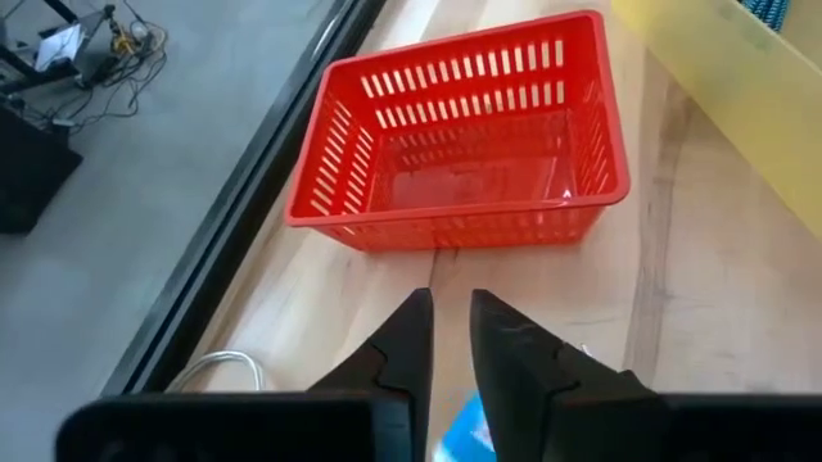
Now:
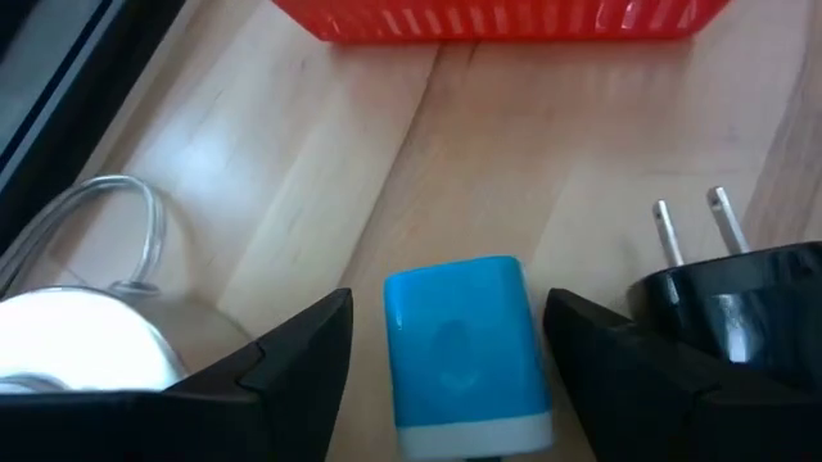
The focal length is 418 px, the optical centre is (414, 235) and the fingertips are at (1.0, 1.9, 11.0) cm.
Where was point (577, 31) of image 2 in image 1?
[513, 240]
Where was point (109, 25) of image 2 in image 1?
[223, 246]
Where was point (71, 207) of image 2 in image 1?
[190, 377]
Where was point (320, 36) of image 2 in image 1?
[356, 248]
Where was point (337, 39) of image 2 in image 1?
[367, 249]
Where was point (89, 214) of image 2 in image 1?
[203, 381]
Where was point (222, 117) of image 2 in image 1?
[296, 305]
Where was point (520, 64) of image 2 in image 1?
[485, 260]
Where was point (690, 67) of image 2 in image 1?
[582, 259]
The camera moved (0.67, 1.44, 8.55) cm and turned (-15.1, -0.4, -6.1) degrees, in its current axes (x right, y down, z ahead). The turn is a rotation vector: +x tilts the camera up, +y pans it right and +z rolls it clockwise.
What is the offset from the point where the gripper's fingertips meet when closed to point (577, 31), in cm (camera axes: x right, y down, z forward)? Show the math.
Match in image 1: (513, 240)
Lens distortion: small
With the camera's turn undone = (513, 240) rotated by (15.1, 0.4, 6.1) degrees = (524, 139)
Disparity in y = 139 - 31 = 108 px
Pixels from centre = 139 - 235 = -96 px
Depth = (focal length * move down - pixels from centre * move ahead) / disparity = (418 * 1.44 - (-96) * 8.55) / 108 = (601.92 - (-820.8)) / 108 = 1422.72 / 108 = 13.2 cm
Right of the camera = (x - centre x) * depth / focal length = (577 - 414) * 13.2 / 418 = 5.1 cm
Down from the camera = (y - centre y) * depth / focal length = (31 - 235) * 13.2 / 418 = -6.4 cm
Offset = (right, down, depth) - fingertips = (5.1, -6.4, 13.2) - (1.0, 1.9, 11.0) = (4.1, -8.3, 2.2) cm
If I closed now, would that point be between the fingertips? no
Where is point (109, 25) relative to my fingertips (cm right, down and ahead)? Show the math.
Match in image 1: (223, 246)
Lens distortion: small
With the camera's turn undone = (223, 246) rotated by (15.1, 0.4, 6.1) degrees = (226, 113)
Disparity in x = 226 - 109 = 117 px
Pixels from centre = 226 - 414 = -188 px
Depth = (focal length * move right - pixels from centre * move ahead) / disparity = (418 * 0.67 - (-188) * 8.55) / 117 = (280.06 - (-1607.4)) / 117 = 1887.46 / 117 = 16.1 cm
Right of the camera ~ -11.9 cm
Down from the camera ~ -8.2 cm
Offset = (right, down, depth) - fingertips = (-11.9, -8.2, 16.1) - (1.0, 1.9, 11.0) = (-12.9, -10.1, 5.1) cm
If I closed now, would that point be between the fingertips? no
